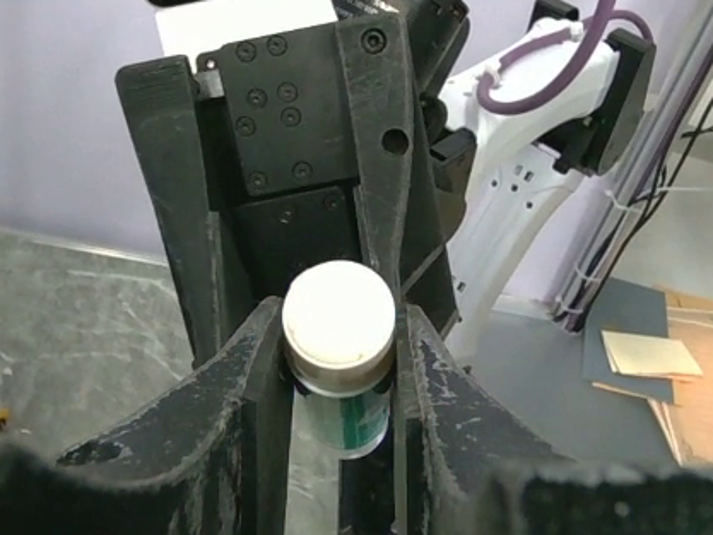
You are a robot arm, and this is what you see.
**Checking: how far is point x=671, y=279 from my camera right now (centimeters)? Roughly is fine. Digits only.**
119

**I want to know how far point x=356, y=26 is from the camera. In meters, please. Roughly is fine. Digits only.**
0.22

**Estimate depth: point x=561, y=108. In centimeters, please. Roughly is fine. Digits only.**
49

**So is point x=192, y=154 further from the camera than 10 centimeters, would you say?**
yes

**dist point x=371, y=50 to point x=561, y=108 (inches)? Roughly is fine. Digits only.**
12

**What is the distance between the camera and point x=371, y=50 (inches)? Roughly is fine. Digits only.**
9

